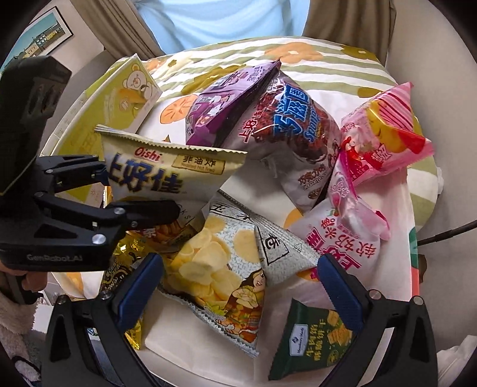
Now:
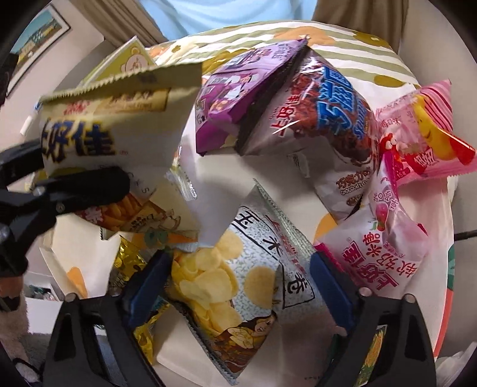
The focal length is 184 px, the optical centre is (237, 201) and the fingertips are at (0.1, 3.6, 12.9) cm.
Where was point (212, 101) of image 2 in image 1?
[198, 117]
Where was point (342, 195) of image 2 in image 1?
[304, 190]
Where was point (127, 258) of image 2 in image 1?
[125, 246]
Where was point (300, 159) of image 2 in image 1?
[269, 163]
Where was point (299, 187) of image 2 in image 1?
[272, 187]
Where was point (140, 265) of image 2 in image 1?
[136, 253]
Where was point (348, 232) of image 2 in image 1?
[310, 220]
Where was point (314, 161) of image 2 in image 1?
[280, 163]
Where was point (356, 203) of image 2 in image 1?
[318, 196]
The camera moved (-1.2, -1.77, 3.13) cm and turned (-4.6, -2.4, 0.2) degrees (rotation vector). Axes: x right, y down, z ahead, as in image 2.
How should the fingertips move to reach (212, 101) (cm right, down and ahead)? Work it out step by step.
In image 1: (198, 117)
Lens distortion: too large to triangulate
Estimated depth ≈ 11.9 cm
Right of the camera ≈ -1.8 cm
Down from the camera ≈ -7.3 cm
From the fingertips = (right, down, depth) − fingertips = (-1.8, -7.3, 11.9) − (0.1, 3.6, 12.9) = (-1.9, -10.9, -1.0) cm
Between the fingers? no
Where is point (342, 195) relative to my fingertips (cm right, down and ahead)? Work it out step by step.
In image 1: (304, 190)
Lens distortion: too large to triangulate
Estimated depth ≈ 11.7 cm
Right of the camera ≈ 7.6 cm
Down from the camera ≈ -0.4 cm
From the fingertips = (right, down, depth) − fingertips = (7.6, -0.4, 11.7) − (0.1, 3.6, 12.9) = (7.5, -4.0, -1.2) cm
Between the fingers? no
